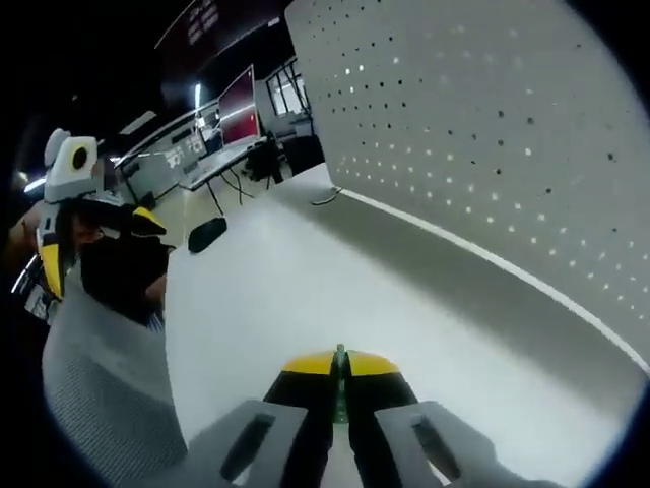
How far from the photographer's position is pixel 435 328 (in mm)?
163

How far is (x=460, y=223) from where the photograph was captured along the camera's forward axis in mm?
208

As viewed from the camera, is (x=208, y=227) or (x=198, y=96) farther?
(x=198, y=96)

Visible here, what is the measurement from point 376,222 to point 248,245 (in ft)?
0.68

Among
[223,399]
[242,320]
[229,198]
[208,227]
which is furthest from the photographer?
[229,198]

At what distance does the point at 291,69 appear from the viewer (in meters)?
4.22

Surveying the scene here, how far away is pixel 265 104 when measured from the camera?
4603 mm

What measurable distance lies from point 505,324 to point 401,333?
0.10 meters

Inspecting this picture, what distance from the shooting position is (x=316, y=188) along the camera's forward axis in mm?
435

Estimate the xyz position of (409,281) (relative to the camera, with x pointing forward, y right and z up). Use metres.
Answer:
(0.209, 0.073, -0.031)

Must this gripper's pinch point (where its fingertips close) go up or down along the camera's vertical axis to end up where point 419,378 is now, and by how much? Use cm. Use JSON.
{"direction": "down", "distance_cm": 4.3}

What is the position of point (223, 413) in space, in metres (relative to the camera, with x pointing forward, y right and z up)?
(0.134, -0.105, -0.151)

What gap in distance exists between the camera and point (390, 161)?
0.805ft

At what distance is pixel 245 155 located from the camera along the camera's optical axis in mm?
520

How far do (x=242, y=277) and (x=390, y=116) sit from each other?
277mm

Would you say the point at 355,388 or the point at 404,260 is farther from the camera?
the point at 404,260

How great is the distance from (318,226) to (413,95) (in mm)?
226

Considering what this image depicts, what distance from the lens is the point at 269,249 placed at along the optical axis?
30.9cm

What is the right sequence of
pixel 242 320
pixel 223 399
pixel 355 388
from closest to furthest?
pixel 355 388 < pixel 223 399 < pixel 242 320

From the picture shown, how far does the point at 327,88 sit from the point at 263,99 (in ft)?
20.04

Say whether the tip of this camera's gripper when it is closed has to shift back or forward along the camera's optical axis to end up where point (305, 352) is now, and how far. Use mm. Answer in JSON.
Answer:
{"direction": "forward", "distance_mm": 48}

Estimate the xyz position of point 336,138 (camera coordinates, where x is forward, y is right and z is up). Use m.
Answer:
(0.303, -0.001, 0.173)

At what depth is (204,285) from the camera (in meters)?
0.28

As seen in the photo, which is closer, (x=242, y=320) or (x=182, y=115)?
(x=242, y=320)

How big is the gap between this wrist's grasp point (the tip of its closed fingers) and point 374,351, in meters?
0.05

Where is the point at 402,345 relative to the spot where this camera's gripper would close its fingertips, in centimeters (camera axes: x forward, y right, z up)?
(3.3, 4.3, -2.4)
